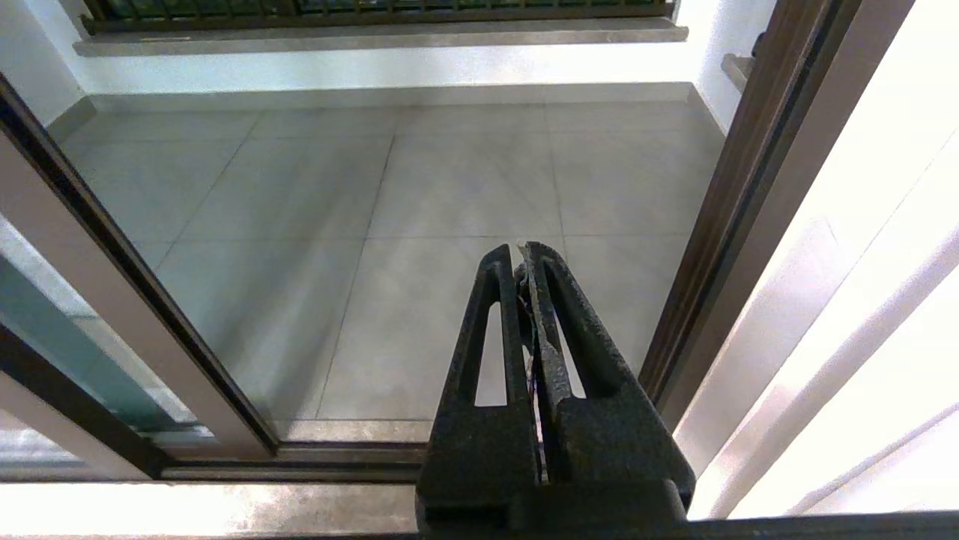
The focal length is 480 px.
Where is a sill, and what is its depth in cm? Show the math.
Position in the image: (587, 31)
Edges: (74, 45), (687, 29)
Span in the image = √((687 − 74)² + (45 − 29)²) = 613 px
Actual span ≈ 241.8 cm
Distance from the camera = focal length × actual span ÷ span in the image = 480 × 241.8 ÷ 613 = 189.3 cm
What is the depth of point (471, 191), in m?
1.614
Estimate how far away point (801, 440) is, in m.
0.488
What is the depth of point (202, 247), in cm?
148.0
